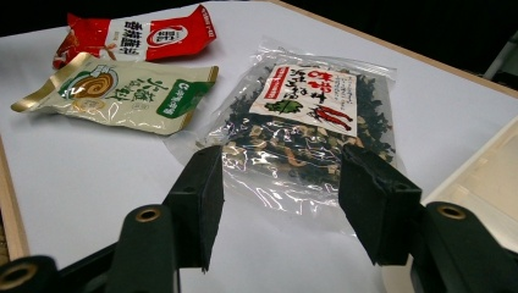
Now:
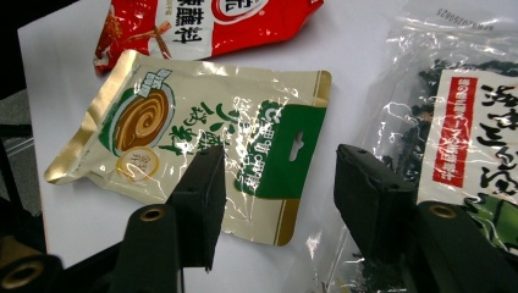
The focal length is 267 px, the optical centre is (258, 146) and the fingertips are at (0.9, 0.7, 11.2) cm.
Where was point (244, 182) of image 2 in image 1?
[163, 111]
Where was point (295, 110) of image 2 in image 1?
[197, 84]
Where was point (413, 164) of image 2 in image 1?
[256, 94]
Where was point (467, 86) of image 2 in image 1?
[284, 69]
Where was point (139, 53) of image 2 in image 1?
[92, 55]
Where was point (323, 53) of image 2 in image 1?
[216, 62]
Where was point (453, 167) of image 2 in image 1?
[273, 94]
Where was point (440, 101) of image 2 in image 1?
[272, 75]
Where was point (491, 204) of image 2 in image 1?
[285, 102]
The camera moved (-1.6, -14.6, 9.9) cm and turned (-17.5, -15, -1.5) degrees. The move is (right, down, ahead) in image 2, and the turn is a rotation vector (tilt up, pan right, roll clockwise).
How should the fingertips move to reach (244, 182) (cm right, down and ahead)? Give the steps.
In image 1: (163, 111)
Lens distortion: small
With the camera's turn undone = (163, 111) rotated by (17.5, 15, 1.5) degrees = (234, 24)
Disparity in y = 24 - 182 = -158 px
Pixels from centre = 24 - 146 = -122 px
Depth = (focal length × move down - pixels from centre × move ahead) / disparity = (267 × (-14.6) - (-122) × 9.9) / (-158) = (-3898.2 - (-1207.8)) / (-158) = -2690.4 / (-158) = 17.0 cm
Right of the camera = (x - centre x) × depth / focal length = (244 - 258) × 17.0 / 267 = -0.9 cm
Down from the camera = (y - centre y) × depth / focal length = (182 - 146) × 17.0 / 267 = 2.3 cm
From the fingertips = (right, down, depth) - fingertips = (-0.9, 2.3, 17.0) - (0.9, 0.7, 11.2) = (-1.8, 1.6, 5.8) cm
If I closed now, would that point be between the fingertips? no
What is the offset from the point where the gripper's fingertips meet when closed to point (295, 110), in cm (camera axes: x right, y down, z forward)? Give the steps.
In image 1: (197, 84)
Lens distortion: small
With the camera's turn undone = (197, 84) rotated by (17.5, 15, 1.5) degrees = (268, -10)
Disparity in y = -10 - 110 = -120 px
Pixels from centre = -10 - 146 = -156 px
Depth = (focal length × move down - pixels from centre × move ahead) / disparity = (267 × (-14.6) - (-156) × 9.9) / (-120) = (-3898.2 - (-1544.4)) / (-120) = -2353.8 / (-120) = 19.6 cm
Right of the camera = (x - centre x) × depth / focal length = (295 - 258) × 19.6 / 267 = 2.7 cm
Down from the camera = (y - centre y) × depth / focal length = (110 - 146) × 19.6 / 267 = -2.6 cm
From the fingertips = (right, down, depth) - fingertips = (2.7, -2.6, 19.6) - (0.9, 0.7, 11.2) = (1.8, -3.3, 8.4) cm
If I closed now, would that point be between the fingertips? no
